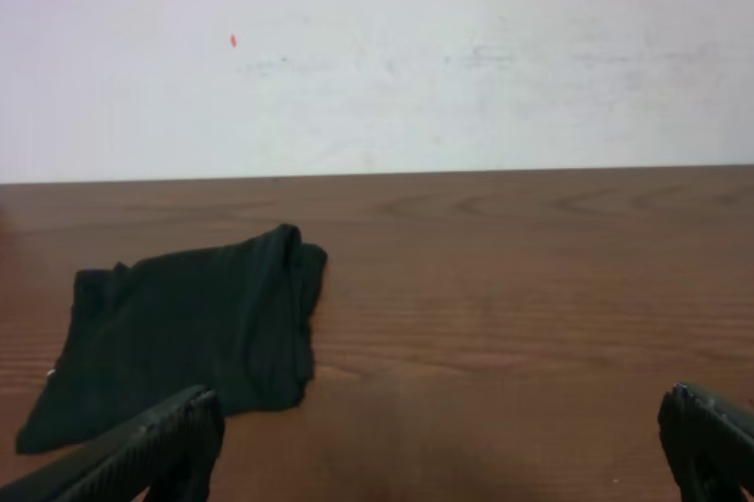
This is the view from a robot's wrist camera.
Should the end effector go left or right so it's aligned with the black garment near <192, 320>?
left
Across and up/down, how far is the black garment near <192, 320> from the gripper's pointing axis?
left by 18.4 cm, then down by 12.6 cm
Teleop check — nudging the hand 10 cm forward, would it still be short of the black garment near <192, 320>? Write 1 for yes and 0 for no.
1
